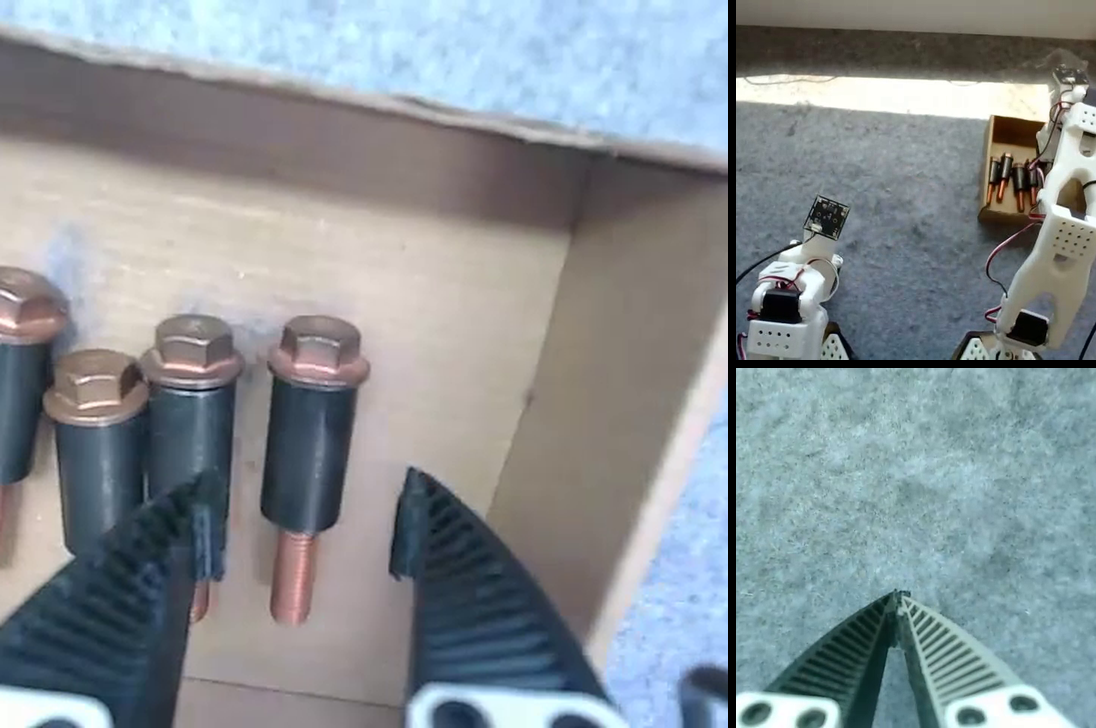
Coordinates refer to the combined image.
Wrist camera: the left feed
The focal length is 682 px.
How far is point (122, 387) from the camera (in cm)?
13.4
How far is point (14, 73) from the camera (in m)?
0.129
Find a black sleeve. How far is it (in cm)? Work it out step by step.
Pixel: (307, 448)
Edge pixels: (266, 453), (348, 464)
Span in the image = √((348 - 266)² + (464 - 453)²) = 83 px
True span ≈ 1.7 cm
Distance from the camera = focal length · true span / span in the image = 682 · 1.7 / 83 = 14.0 cm
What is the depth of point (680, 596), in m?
0.173
